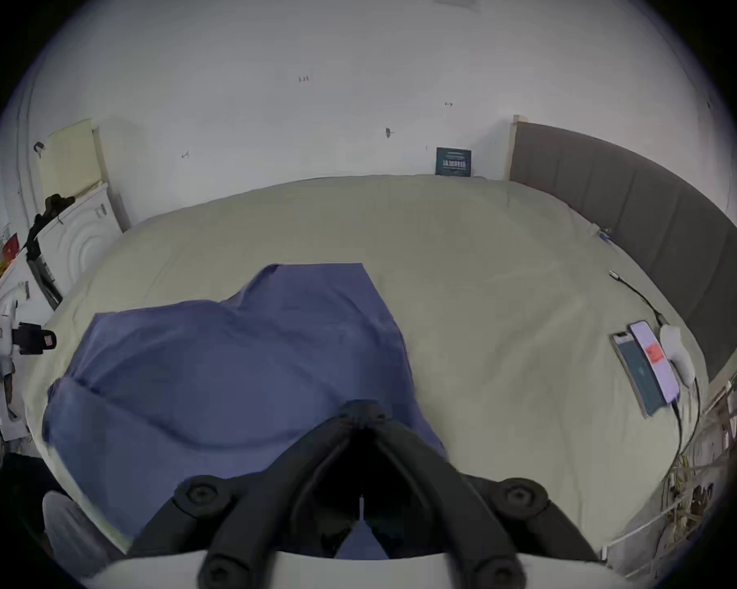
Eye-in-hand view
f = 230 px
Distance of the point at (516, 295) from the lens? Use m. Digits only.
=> 0.284
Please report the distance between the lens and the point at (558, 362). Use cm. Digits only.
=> 20.3
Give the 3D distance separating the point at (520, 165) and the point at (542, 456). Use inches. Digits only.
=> 42.6
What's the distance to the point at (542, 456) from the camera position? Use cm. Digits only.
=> 13.4
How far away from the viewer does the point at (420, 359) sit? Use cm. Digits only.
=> 22.4
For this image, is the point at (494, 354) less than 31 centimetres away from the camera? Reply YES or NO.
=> YES.
